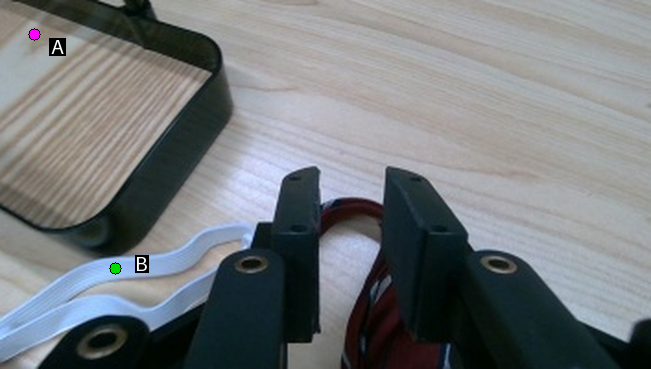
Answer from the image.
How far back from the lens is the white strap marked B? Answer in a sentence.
The z-distance from the camera to the white strap marked B is 145 mm.

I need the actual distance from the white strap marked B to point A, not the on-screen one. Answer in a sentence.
The segment joining the white strap marked B and point A has a length of 139 mm.

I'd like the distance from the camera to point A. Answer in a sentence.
From the lens, point A is about 200 mm away.

